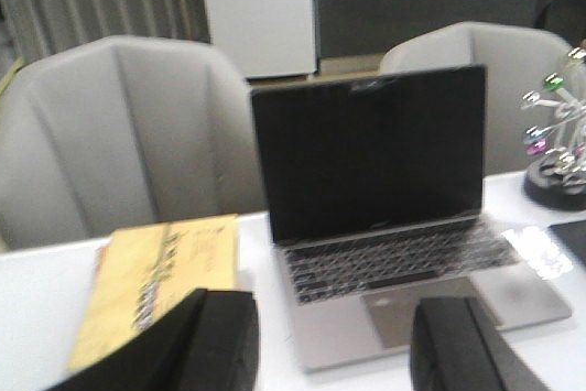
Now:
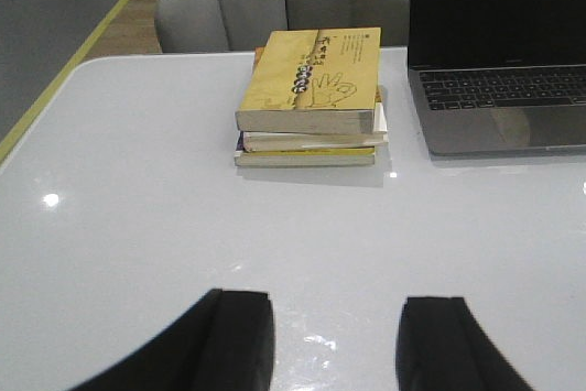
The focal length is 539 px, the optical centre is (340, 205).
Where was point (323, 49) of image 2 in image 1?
[170, 254]
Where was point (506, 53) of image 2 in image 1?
[370, 219]
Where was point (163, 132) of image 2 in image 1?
out of view
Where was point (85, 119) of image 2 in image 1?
out of view
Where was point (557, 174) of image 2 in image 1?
hidden
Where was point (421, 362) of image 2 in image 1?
on the gripper
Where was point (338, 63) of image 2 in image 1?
[187, 275]
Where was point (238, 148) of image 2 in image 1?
out of view
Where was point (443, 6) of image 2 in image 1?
[299, 184]
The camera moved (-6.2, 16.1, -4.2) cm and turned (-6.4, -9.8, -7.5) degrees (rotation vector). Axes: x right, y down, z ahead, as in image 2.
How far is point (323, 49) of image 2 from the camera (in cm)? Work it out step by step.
Same point in image 1: (170, 254)
Lens distortion: small
With the camera's turn undone = (170, 254) rotated by (6.4, 9.8, 7.5) degrees = (266, 177)
Shift in y = 177 - 49 = 128 px
Pixels from centre = 177 - 205 = -28 px
Depth = (focal length × move down - pixels from centre × move ahead) / shift = (539 × 16.1 - (-28) × (-4.2)) / 128 = (8677.9 - 117.6) / 128 = 8560.3 / 128 = 66.9 cm
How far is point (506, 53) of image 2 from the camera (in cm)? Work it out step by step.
Same point in image 1: (370, 219)
Lens distortion: small
With the camera's turn undone = (370, 219) rotated by (6.4, 9.8, 7.5) degrees = (466, 168)
Shift in y = 168 - 53 = 115 px
Pixels from centre = 168 - 205 = -37 px
Depth = (focal length × move down - pixels from centre × move ahead) / shift = (539 × 16.1 - (-37) × (-4.2)) / 115 = (8677.9 - 155.4) / 115 = 8522.5 / 115 = 74.1 cm
